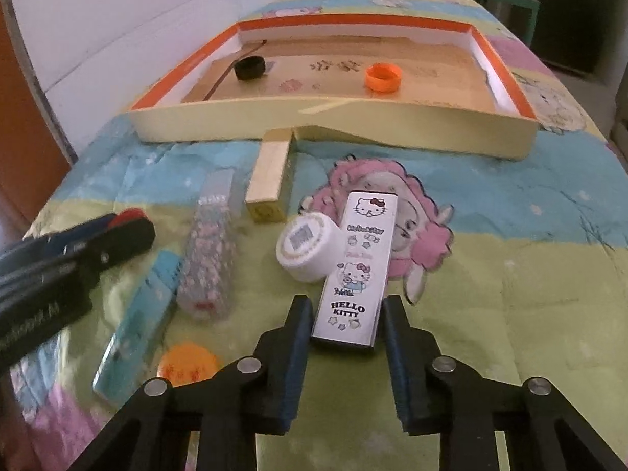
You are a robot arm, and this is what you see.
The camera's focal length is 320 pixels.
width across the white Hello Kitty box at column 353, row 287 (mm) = 21
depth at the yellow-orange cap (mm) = 102
